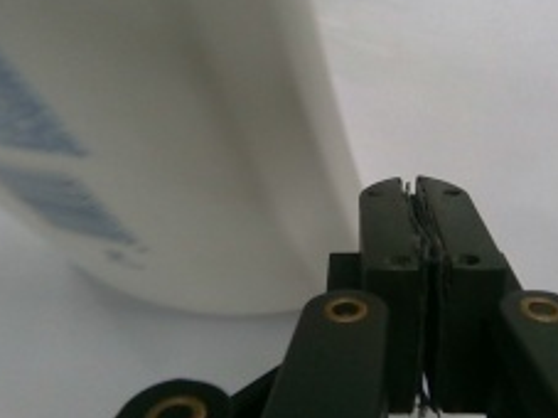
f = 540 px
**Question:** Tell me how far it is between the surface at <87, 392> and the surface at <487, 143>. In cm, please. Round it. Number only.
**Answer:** 14

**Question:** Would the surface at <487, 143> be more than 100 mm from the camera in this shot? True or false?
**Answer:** True.

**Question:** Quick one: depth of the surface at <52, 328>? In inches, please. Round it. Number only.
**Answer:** 7

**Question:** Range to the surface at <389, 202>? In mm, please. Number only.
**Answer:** 99

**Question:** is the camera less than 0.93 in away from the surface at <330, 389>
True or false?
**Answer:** False.

